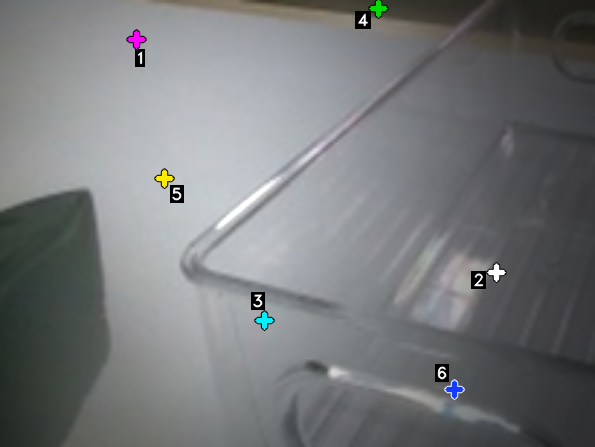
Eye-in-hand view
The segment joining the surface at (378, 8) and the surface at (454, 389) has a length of 161cm.
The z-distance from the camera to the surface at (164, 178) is 34cm.
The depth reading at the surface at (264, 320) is 14cm.
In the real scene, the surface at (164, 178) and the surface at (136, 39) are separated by 21cm, point to point.
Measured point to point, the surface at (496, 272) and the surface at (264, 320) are 14cm apart.
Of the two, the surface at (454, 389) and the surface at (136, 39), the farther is the surface at (136, 39).
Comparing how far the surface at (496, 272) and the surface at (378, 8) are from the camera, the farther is the surface at (378, 8).
